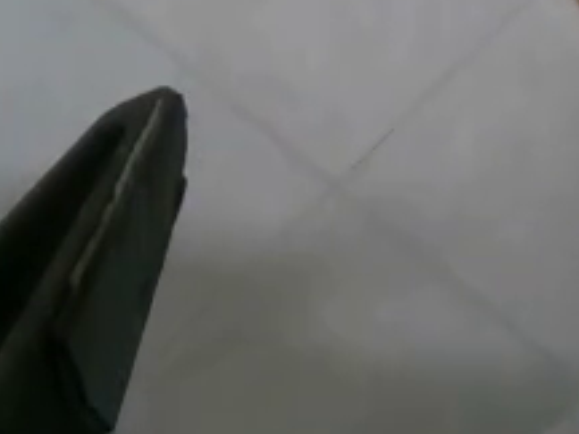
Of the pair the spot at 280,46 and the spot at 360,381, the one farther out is the spot at 360,381.
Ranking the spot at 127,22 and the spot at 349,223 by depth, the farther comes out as the spot at 349,223.
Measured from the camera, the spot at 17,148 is 22.0 inches away.
